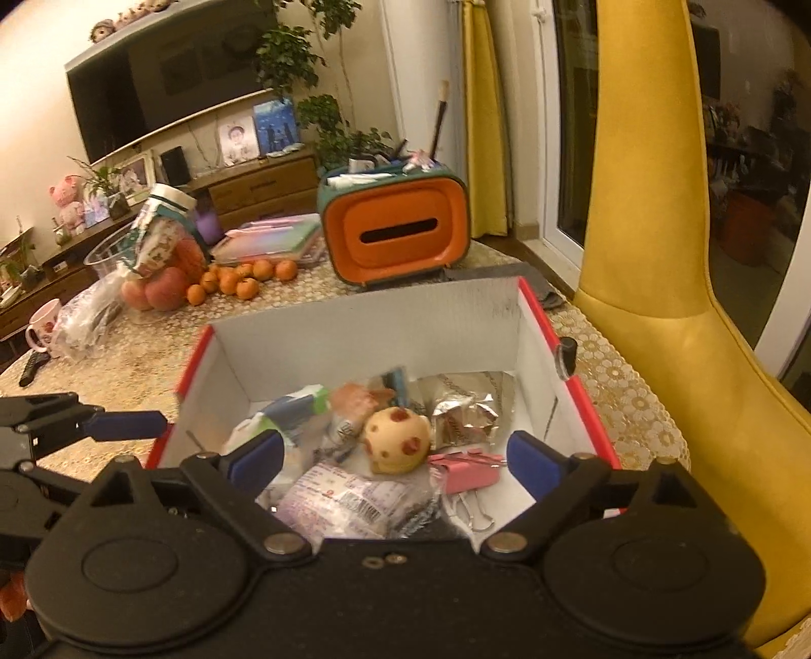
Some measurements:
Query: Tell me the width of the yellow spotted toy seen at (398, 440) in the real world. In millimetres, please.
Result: 50 mm.
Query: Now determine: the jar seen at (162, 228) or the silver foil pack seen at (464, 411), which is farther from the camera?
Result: The jar.
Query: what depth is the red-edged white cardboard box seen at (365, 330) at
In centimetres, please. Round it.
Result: 33 cm.
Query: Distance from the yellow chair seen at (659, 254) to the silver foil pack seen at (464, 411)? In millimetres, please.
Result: 293 mm.
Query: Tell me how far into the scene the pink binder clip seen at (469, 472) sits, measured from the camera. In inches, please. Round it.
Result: 10 in.
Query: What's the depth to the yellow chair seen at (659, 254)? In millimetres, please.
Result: 343 mm.
